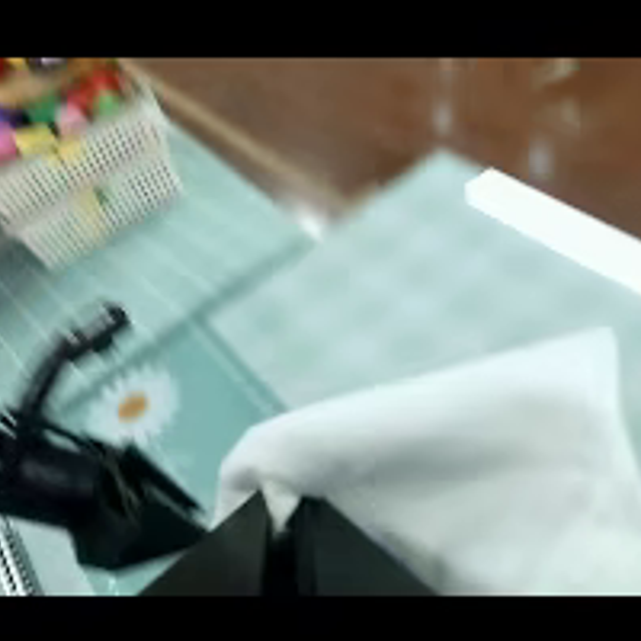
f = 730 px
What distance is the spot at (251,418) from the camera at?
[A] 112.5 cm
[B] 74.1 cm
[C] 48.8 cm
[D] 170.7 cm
B
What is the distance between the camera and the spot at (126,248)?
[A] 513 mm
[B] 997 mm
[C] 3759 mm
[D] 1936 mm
B
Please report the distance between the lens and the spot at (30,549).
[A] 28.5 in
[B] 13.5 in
A
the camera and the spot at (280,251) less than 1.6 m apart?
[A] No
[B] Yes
B
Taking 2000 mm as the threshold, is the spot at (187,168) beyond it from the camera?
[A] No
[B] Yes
A
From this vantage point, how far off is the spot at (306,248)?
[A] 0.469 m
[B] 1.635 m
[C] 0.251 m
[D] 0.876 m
D
